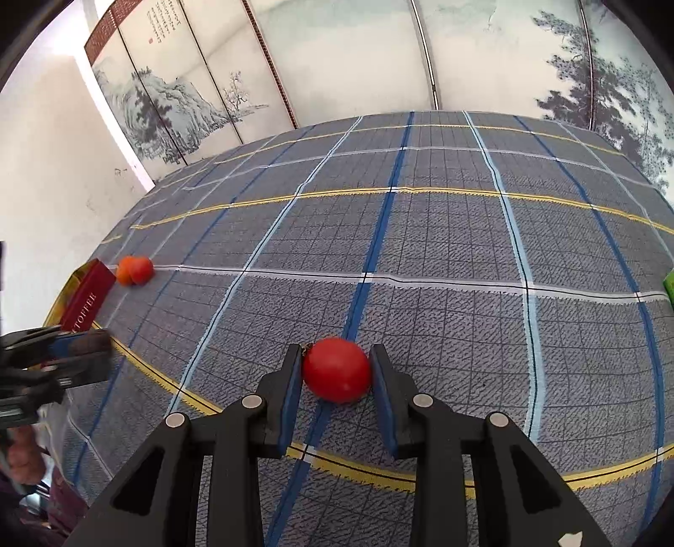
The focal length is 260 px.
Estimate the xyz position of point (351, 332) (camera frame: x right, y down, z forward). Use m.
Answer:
(0.009, 0.026, 0.146)

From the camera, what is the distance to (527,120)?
1.016 feet

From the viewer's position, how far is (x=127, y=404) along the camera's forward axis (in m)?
0.150

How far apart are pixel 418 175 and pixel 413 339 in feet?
0.602

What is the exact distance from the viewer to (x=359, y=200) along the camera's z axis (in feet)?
0.769

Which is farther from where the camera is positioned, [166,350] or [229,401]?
[166,350]

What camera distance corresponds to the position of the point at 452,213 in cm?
18.9

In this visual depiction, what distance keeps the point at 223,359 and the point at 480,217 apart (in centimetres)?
21.7

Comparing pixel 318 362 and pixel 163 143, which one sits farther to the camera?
pixel 163 143

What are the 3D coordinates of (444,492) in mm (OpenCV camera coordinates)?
(25, 47, 42)

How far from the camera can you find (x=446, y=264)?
15.9 centimetres

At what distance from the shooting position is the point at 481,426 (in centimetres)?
6.5

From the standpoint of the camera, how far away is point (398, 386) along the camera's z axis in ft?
0.284

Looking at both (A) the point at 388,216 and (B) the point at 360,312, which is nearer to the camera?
(B) the point at 360,312

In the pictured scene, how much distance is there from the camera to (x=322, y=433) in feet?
0.365

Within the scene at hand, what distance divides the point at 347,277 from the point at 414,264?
46 millimetres

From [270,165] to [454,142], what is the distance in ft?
0.924

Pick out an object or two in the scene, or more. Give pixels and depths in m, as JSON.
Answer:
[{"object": "red tomato", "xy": [337, 370], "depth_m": 0.105}]
